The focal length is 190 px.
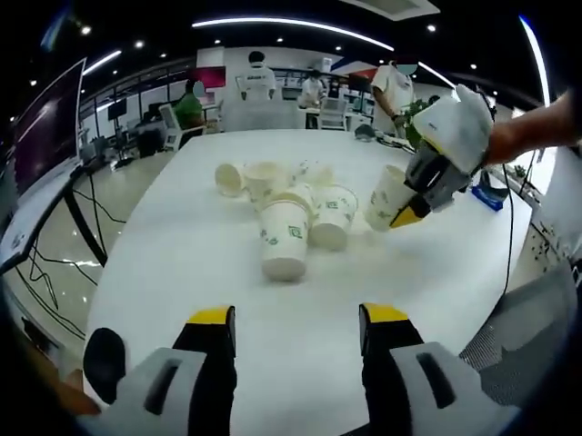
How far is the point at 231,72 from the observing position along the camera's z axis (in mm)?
3373

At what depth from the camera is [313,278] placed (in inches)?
9.54

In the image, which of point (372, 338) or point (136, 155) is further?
point (136, 155)

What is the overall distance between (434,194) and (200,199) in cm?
42.5

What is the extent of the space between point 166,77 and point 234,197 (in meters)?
5.37

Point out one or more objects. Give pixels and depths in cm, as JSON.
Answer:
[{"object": "held cup", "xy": [387, 196], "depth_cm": 23.5}, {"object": "upturned cup", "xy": [285, 239], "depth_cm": 21.7}]

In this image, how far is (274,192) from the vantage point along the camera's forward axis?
30.1 centimetres

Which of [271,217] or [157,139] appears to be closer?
[271,217]

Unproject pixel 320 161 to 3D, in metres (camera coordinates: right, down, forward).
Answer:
(0.082, -0.189, 0.610)

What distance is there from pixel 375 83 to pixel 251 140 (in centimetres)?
131.7

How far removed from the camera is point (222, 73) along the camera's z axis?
2.09 meters

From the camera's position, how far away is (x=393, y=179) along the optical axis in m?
0.22

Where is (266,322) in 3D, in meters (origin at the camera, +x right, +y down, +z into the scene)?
(-0.032, 0.114, 0.189)

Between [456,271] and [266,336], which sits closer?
[266,336]

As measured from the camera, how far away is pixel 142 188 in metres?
1.89

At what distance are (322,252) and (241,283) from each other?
0.408 ft

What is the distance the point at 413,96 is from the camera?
1.31 meters

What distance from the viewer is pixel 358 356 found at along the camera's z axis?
15.6 centimetres
